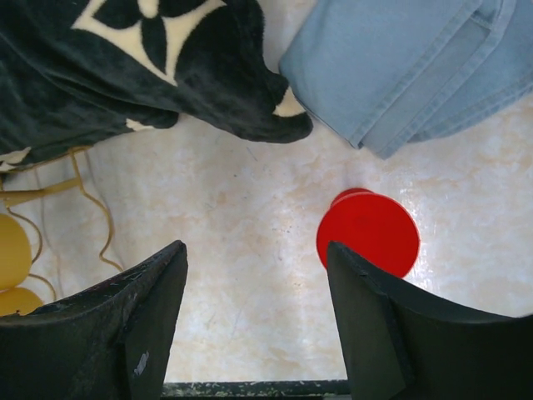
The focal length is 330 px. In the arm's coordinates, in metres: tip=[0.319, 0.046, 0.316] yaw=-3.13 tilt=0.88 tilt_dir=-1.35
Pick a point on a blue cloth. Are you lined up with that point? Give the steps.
Blue cloth: at (393, 74)
Spot straight below the gripper: (314, 215)
Offset right in the image ≈ 0.092 m
Offset up in the image ≈ 0.166 m
Image right, in the arm's axes = (cos(yaw), sin(yaw)) = (cos(-3.13), sin(-3.13)) = (-1.000, -0.012)
Image up, in the arm's axes = (-sin(yaw), cos(yaw)) = (0.012, -1.000)
Move = offset right × image right + offset up × image up = 0.092 × (-1.000, -0.012) + 0.166 × (0.012, -1.000) = (-0.090, -0.167) m
New position = tip + move = (0.319, 0.046) + (-0.090, -0.167) = (0.229, -0.121) m
Distance to move = √((-0.090)² + (-0.167)²) = 0.190 m
Lined up (within 0.02 m)? 0.190 ≥ 0.02, so no
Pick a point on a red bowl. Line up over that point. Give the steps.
Red bowl: at (363, 220)
Spot straight below the gripper: (314, 215)
Offset right in the image ≈ 0.054 m
Offset up in the image ≈ 0.004 m
Image right, in the arm's axes = (cos(yaw), sin(yaw)) = (cos(-3.13), sin(-3.13)) = (-1.000, -0.012)
Image up, in the arm's axes = (-sin(yaw), cos(yaw)) = (0.012, -1.000)
Move = offset right × image right + offset up × image up = 0.054 × (-1.000, -0.012) + 0.004 × (0.012, -1.000) = (-0.054, -0.005) m
New position = tip + move = (0.319, 0.046) + (-0.054, -0.005) = (0.265, 0.041) m
Distance to move = √((-0.054)² + (-0.005)²) = 0.054 m
Lined up before the move (within 0.02 m)? 0.054 ≥ 0.02, so no
